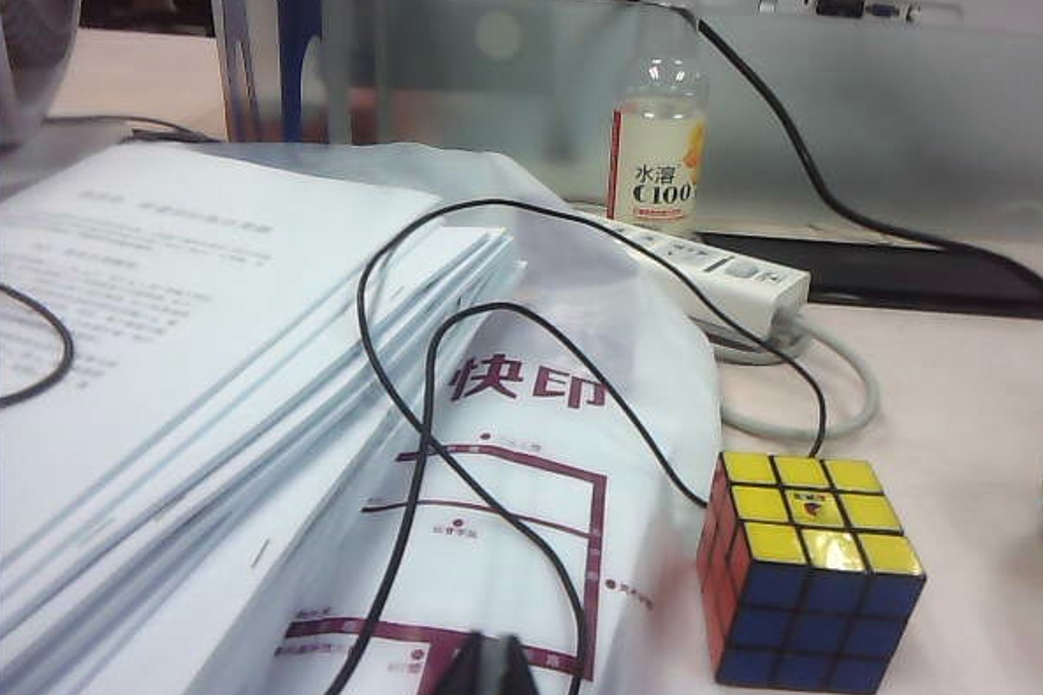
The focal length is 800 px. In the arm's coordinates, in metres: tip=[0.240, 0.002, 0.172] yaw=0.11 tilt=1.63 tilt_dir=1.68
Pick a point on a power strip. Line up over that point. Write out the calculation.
Power strip: pixel (760, 294)
Going straight down, the gripper lands: below the picture
Error right in the picture ≈ 0.119 m
Error up in the picture ≈ 0.350 m
Picture right, in the arm's axes = (cos(yaw), sin(yaw)) = (cos(0.11), sin(0.11)) = (0.994, 0.110)
Picture up, in the arm's axes = (-sin(yaw), cos(yaw)) = (-0.110, 0.994)
Move = error right × picture right + error up × picture up = 0.119 × (0.994, 0.110) + 0.350 × (-0.110, 0.994) = (0.080, 0.361) m
New position = tip + move = (0.240, 0.002) + (0.080, 0.361) = (0.320, 0.363) m
Length of the move = √(0.080² + 0.361²) = 0.370 m
Lined up to begin with (within 0.02 m)? 0.370 ≥ 0.02, so no
